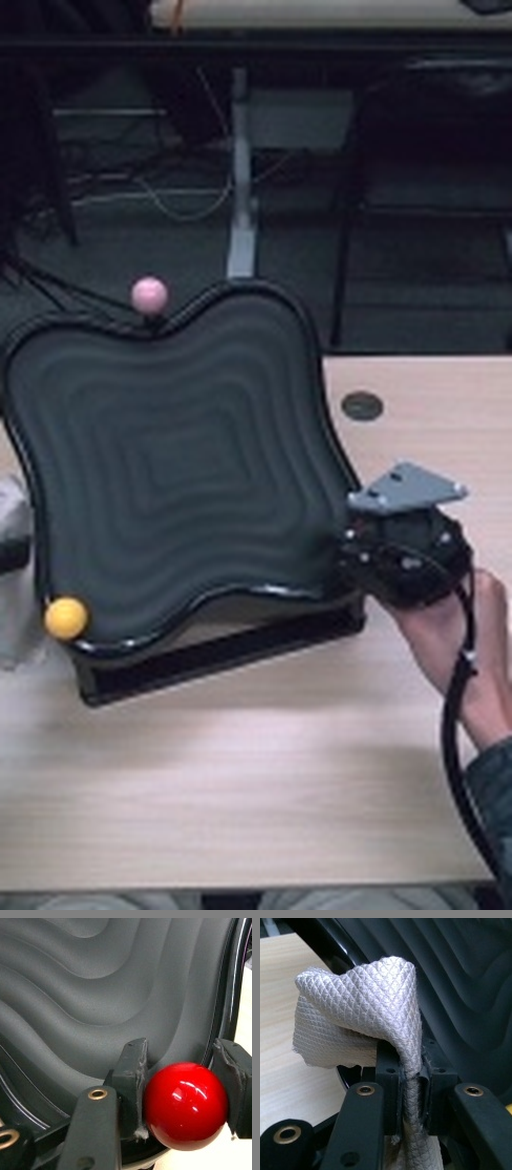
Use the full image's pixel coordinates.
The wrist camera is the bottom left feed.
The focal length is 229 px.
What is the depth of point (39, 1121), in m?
0.130
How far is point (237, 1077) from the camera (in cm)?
8.0
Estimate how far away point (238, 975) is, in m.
0.149
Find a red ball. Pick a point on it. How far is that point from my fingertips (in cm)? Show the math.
Where the fingertips would meet: at (178, 1057), depth ≈ 11.2 cm
Red ball: at (185, 1104), depth ≈ 8.1 cm
Ahead = object depth − fingertip depth = 8.1 − 11.2 = -3.1 cm
Right of the fingertips ≈ 0.0 cm
Down from the fingertips ≈ 1.5 cm
Straight-line distance = √(ahead² + right² + down²) = √((-3.1)² + 0.0² + 1.5²) = 3.4 cm
